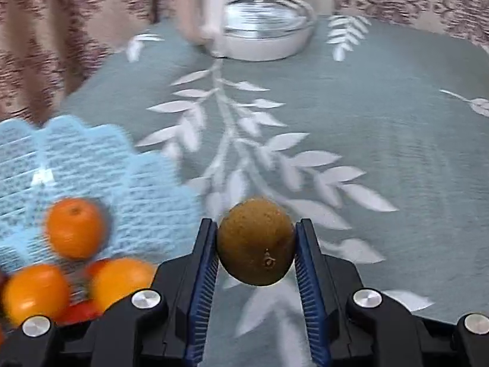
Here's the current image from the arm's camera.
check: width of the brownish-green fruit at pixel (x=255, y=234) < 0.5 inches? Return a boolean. False
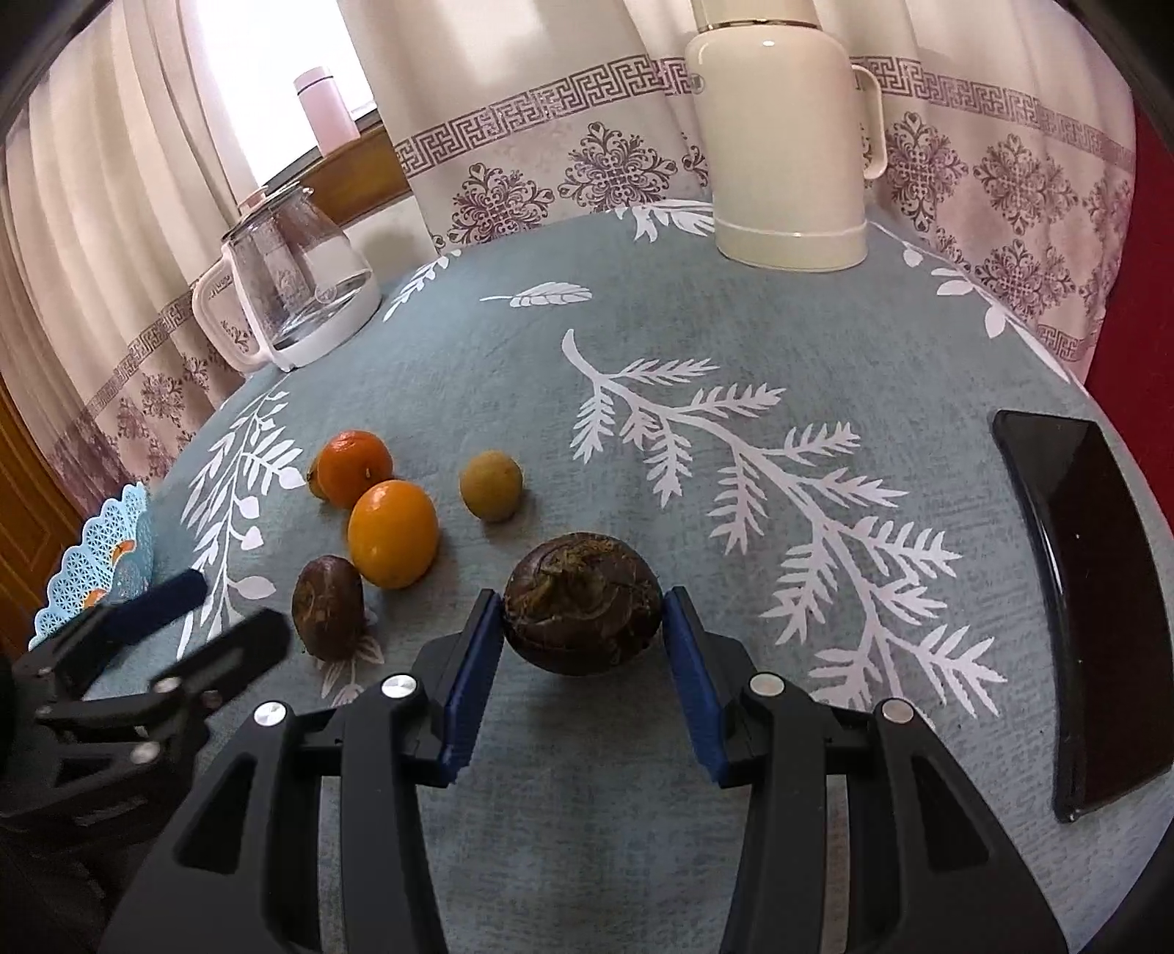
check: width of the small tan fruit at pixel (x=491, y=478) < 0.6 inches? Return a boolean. False
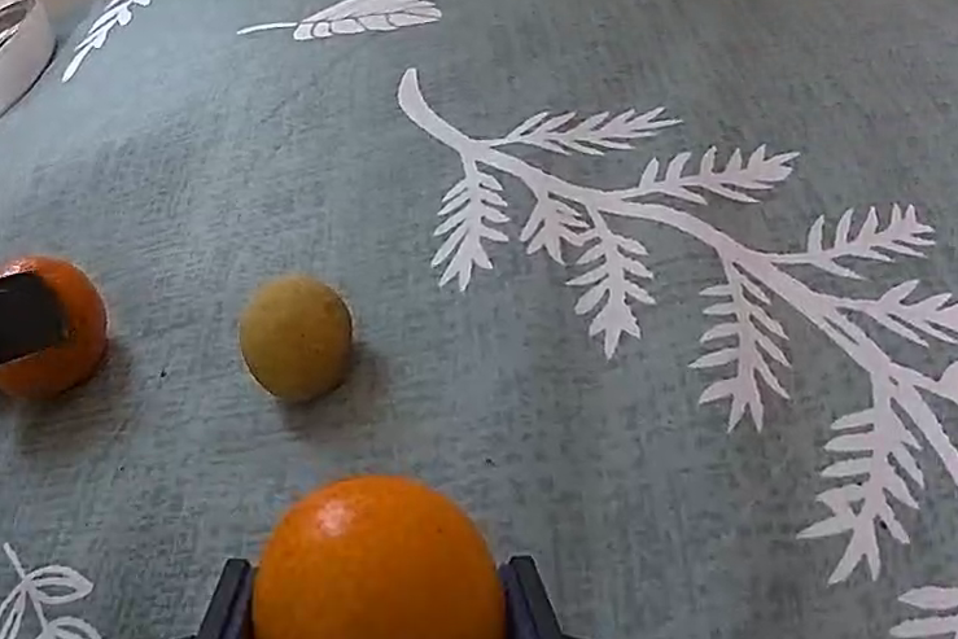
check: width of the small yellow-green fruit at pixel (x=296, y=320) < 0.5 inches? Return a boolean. False
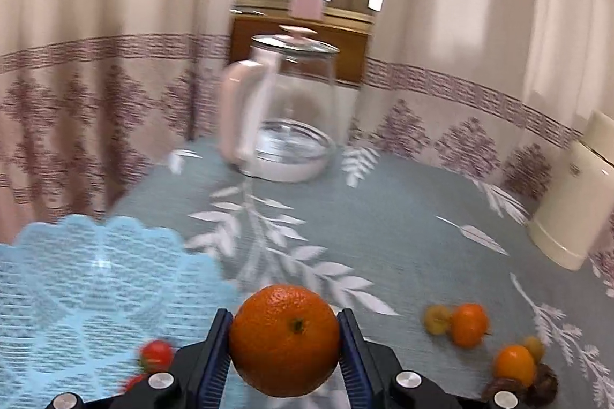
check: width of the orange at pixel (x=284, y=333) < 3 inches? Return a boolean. True
